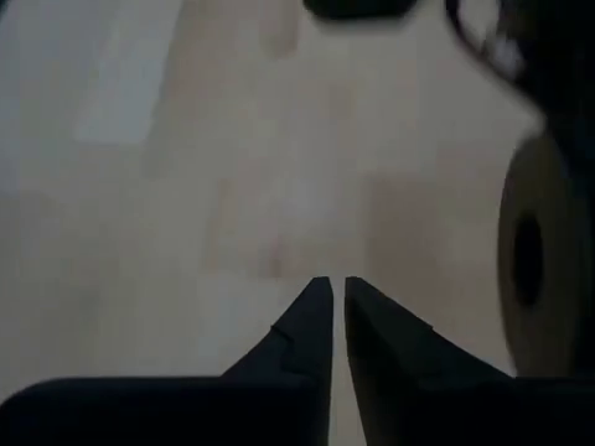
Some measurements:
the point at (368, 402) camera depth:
8 centimetres
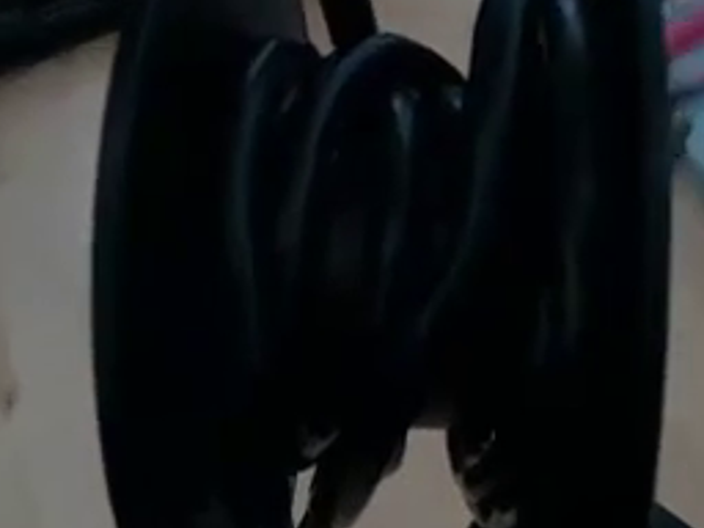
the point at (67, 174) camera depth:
45 centimetres
